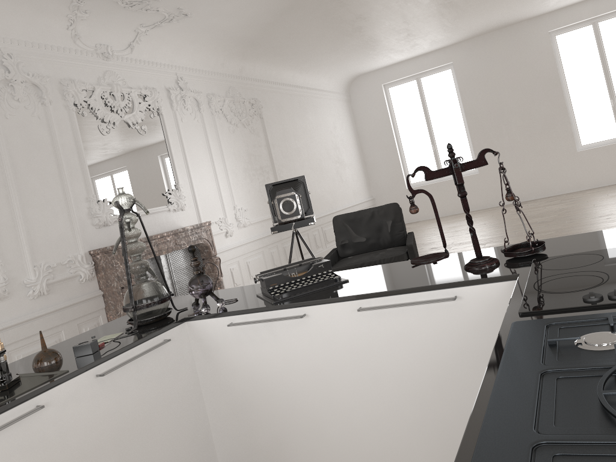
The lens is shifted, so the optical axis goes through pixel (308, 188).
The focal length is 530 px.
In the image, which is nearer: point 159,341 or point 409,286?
point 409,286

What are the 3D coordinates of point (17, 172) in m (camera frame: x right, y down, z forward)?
(-2.76, -0.15, 5.05)

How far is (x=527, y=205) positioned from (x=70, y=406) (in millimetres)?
10538

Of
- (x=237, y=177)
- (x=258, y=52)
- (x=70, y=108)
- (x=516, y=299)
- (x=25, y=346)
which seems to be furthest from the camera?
(x=258, y=52)

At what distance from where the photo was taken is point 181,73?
24.8 feet

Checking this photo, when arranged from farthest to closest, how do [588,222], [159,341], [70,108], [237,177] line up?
[237,177] > [588,222] > [70,108] > [159,341]

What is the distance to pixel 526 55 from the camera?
1151cm

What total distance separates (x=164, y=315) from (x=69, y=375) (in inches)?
25.3

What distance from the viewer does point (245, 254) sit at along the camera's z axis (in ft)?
26.2

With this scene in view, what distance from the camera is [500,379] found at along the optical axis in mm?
986

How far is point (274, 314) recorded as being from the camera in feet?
7.24

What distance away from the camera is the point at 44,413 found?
1.75 metres

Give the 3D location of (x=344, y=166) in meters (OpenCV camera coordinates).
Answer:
(0.83, -0.49, 12.14)

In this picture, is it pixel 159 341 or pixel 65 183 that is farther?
pixel 65 183

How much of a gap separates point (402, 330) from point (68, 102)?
4978 mm

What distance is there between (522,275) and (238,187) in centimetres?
674

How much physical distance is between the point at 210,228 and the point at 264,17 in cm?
305

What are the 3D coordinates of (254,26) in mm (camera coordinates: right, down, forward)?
(-771, -2342, 7701)

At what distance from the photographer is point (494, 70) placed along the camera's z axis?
11.8 m

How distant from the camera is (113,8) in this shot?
597cm

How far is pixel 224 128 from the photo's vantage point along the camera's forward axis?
27.0 feet

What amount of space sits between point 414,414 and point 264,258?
656cm

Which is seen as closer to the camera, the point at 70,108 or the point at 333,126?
the point at 70,108
